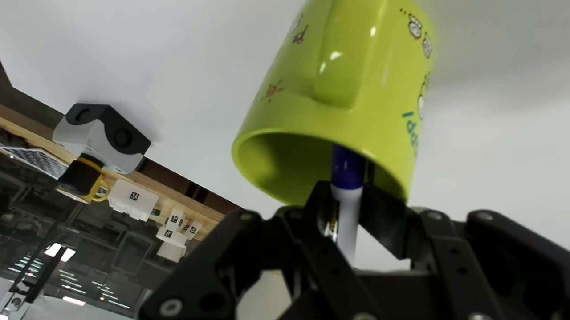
Of the pen located at (349, 204) and the light green cup located at (343, 122), the one sitting further away is the pen.
The image puts the point at (144, 101) at a depth of 359 millimetres.
From the lens, the point at (433, 122) is about 236 millimetres away.
The camera depth at the point at (450, 259) is 92 millimetres.
